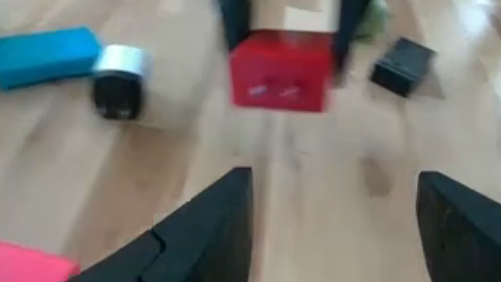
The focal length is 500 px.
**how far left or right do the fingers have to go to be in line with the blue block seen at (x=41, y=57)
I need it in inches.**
Left 6.3 inches

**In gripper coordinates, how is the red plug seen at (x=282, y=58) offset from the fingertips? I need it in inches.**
Left 0.6 inches, up 0.2 inches, forward 4.4 inches

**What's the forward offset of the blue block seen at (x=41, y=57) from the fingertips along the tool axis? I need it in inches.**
7.5 inches

